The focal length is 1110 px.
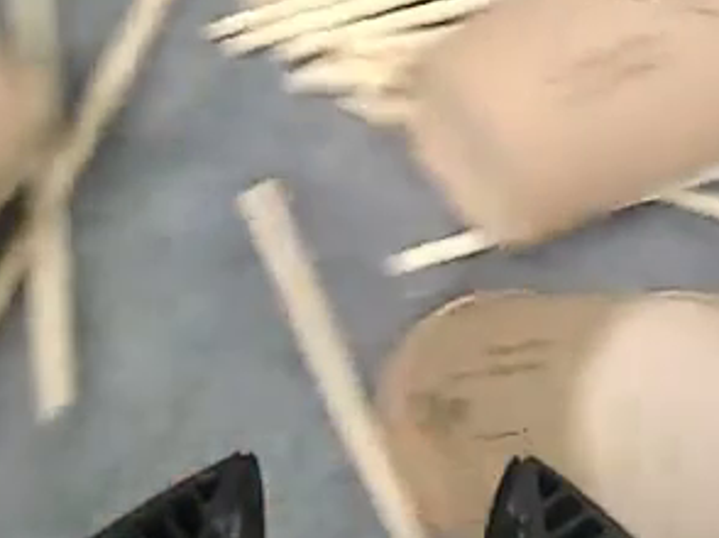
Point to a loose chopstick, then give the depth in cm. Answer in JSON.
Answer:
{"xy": [353, 419], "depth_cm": 28.1}

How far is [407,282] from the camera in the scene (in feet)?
0.950

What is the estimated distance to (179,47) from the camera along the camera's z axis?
11.02 inches

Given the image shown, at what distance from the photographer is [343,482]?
0.278m

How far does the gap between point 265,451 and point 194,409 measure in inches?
0.81

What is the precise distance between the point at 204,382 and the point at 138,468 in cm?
2.6

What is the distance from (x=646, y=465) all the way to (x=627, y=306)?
0.100 feet

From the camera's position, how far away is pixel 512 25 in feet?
0.850

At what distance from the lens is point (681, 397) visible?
21.2 cm

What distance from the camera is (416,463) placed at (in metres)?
0.273

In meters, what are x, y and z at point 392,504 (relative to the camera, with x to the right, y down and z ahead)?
(0.008, 0.060, 0.282)

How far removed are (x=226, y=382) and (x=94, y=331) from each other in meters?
0.035

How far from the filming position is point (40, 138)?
0.241 metres

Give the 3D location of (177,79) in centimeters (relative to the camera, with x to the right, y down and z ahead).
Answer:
(-4.6, -4.7, 27.9)

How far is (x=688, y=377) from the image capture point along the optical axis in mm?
213
